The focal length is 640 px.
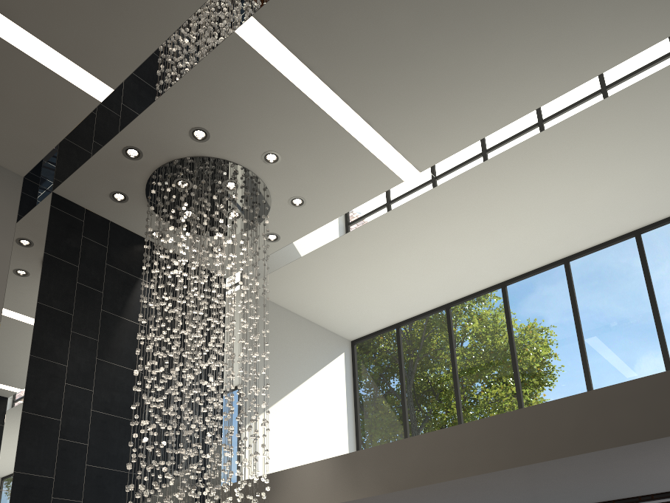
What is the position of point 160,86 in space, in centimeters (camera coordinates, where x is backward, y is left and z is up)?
(-587, 147, 135)

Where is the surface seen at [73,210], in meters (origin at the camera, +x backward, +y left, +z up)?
(-7.03, 2.76, 0.40)

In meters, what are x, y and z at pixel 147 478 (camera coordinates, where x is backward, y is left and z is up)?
(-5.10, 1.59, -1.88)

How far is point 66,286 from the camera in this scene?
6548mm

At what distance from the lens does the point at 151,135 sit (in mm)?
6333

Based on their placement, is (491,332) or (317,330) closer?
(491,332)

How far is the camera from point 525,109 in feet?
20.5

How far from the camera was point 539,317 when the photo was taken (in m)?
8.19

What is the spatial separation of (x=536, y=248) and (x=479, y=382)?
184cm

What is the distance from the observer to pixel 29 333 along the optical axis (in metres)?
6.00

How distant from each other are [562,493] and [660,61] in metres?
3.99

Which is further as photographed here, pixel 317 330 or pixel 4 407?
pixel 317 330

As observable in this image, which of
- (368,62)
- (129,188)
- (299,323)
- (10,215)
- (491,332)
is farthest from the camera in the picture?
(299,323)

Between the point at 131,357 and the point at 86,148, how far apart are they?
2082 millimetres

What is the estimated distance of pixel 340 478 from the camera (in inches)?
246

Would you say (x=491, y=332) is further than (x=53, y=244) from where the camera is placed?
Yes

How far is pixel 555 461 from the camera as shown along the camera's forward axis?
16.3 feet

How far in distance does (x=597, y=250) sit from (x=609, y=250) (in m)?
0.14

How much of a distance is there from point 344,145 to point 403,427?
4188 mm

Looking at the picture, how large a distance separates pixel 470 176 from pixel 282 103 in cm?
213

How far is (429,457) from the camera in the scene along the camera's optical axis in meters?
5.69

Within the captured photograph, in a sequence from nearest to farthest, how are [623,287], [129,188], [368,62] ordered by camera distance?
[368,62]
[129,188]
[623,287]

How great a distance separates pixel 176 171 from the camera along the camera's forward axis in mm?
6737
